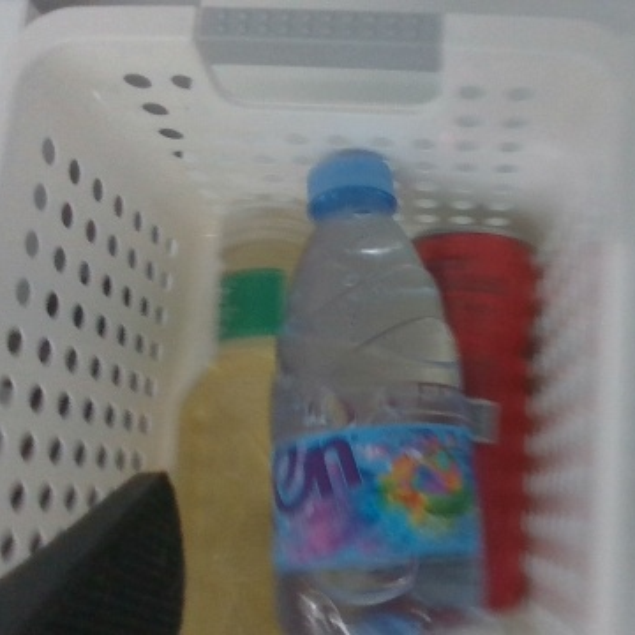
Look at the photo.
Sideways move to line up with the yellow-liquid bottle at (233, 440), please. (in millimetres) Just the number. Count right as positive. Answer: -68
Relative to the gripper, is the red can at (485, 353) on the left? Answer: No
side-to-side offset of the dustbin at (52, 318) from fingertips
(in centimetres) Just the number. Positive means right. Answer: -11.5
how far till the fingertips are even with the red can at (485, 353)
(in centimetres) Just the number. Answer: 17.3
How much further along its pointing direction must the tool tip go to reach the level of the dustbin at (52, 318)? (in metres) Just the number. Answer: 0.137
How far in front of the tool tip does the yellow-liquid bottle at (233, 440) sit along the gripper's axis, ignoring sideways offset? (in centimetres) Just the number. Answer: 16.3
